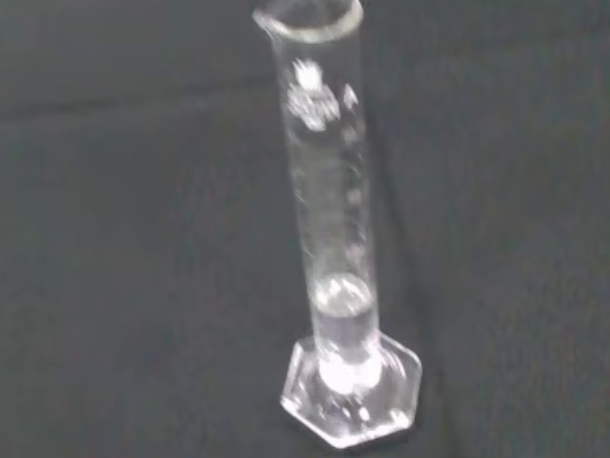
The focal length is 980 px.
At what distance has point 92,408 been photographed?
43.6 cm

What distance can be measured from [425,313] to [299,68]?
195 mm

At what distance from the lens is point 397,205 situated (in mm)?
506

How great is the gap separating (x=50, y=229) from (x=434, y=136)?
21.3cm

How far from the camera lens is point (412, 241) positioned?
1.601 feet

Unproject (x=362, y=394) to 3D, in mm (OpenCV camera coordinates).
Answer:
(24, 69, 413)

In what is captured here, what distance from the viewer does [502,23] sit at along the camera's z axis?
1.992ft

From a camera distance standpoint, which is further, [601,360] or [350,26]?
[601,360]

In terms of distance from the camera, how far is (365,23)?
0.622m

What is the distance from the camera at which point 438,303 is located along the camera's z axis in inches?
18.08

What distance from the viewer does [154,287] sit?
0.483 meters

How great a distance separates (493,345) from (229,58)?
0.266 metres

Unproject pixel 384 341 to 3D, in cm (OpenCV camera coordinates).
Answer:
(3.6, 5.0, 44.1)

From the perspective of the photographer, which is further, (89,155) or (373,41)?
(373,41)

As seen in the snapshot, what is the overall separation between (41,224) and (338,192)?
246mm

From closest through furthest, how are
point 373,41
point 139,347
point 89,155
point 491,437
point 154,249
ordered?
point 491,437 → point 139,347 → point 154,249 → point 89,155 → point 373,41

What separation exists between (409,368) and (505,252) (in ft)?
0.281

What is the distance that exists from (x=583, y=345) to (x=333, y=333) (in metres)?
0.120

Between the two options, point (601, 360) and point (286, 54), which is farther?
point (601, 360)

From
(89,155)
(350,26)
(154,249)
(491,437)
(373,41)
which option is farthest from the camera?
(373,41)

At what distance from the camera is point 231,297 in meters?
0.473

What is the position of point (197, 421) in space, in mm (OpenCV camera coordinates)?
(-46, 84, 426)

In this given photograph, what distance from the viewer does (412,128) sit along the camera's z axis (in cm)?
54.7
